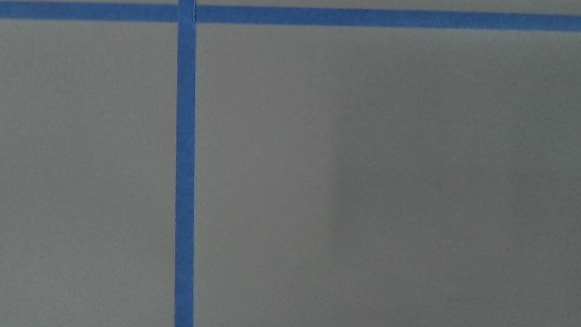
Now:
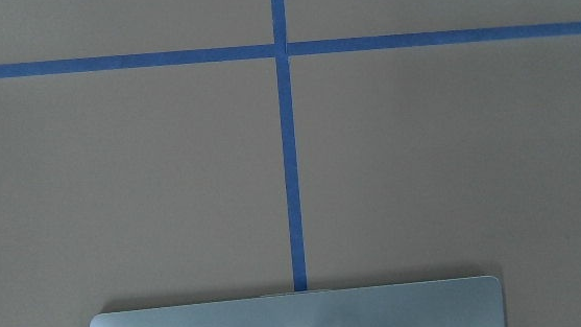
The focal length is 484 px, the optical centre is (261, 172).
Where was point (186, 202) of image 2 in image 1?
[29, 214]
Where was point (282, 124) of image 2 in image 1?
[178, 117]
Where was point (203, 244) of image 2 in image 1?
[48, 278]
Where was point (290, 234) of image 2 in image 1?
[175, 273]
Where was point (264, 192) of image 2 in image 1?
[143, 210]
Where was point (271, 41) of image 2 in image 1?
[174, 0]
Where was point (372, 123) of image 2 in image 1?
[305, 127]
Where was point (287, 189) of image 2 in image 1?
[177, 208]
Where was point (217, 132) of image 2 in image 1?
[85, 119]
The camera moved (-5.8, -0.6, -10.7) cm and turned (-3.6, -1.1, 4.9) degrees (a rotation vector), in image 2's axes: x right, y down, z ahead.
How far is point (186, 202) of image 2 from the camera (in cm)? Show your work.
Same point in image 1: (29, 214)
Lens distortion: small
Without the rotation = (29, 214) rotated by (3.6, 1.1, -4.9) degrees = (44, 202)
Shift in x = 44 - 186 = -142 px
Pixels from centre = 44 - 261 = -217 px
Depth = (focal length * move right - pixels from centre * move ahead) / shift = (484 * (-5.8) - (-217) * (-10.7)) / (-142) = (-2807.2 - 2321.9) / (-142) = -5129.1 / (-142) = 36.1 cm
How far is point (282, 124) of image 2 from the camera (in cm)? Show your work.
Same point in image 1: (178, 117)
Lens distortion: small
Without the rotation = (178, 117) rotated by (3.6, 1.1, -4.9) degrees = (181, 93)
Shift in x = 181 - 282 = -101 px
Pixels from centre = 181 - 261 = -80 px
Depth = (focal length * move right - pixels from centre * move ahead) / shift = (484 * (-5.8) - (-80) * (-10.7)) / (-101) = (-2807.2 - 856) / (-101) = -3663.2 / (-101) = 36.3 cm
